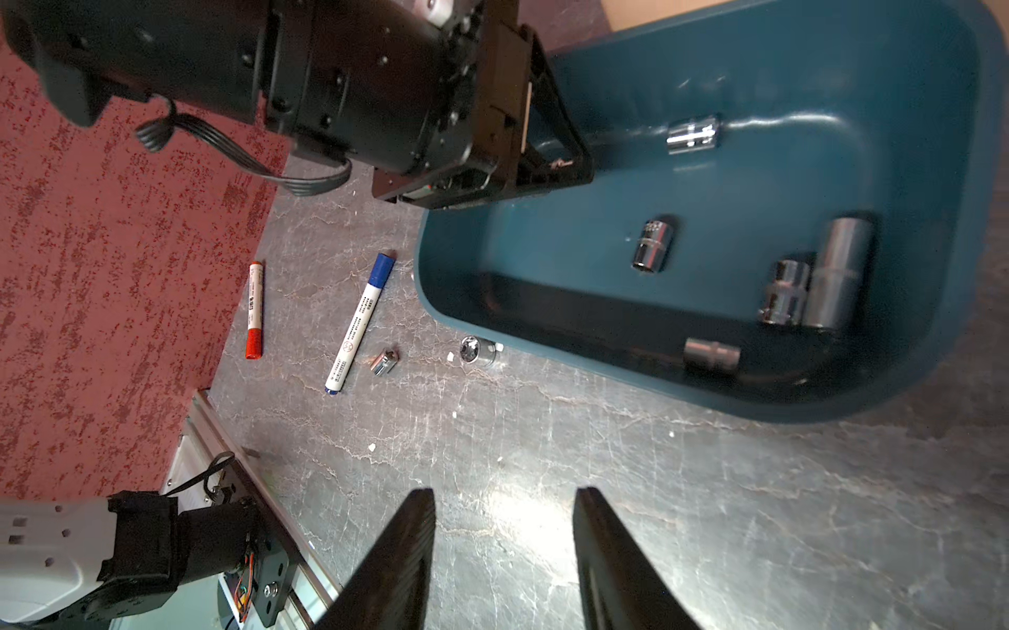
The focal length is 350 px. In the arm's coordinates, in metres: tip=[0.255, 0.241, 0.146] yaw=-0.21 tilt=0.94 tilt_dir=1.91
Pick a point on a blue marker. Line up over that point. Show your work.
Blue marker: at (383, 263)
Where the gripper would land: (637, 467)
Offset right in the picture ≈ -0.227 m
Offset up in the picture ≈ 0.166 m
Picture right, in the arm's axes = (cos(yaw), sin(yaw)) = (cos(-0.21), sin(-0.21)) = (0.978, -0.208)
Picture up, in the arm's axes = (-sin(yaw), cos(yaw)) = (0.208, 0.978)
Move = offset right * picture right + offset up * picture up = -0.227 * (0.978, -0.208) + 0.166 * (0.208, 0.978) = (-0.187, 0.210) m
Goal = tip + move = (0.255, 0.241) + (-0.187, 0.210) = (0.068, 0.451) m
Distance to move = sqrt((-0.187)^2 + 0.210^2) = 0.281 m
Lined up before moving (within 0.02 m)? 0.281 >= 0.02, so no
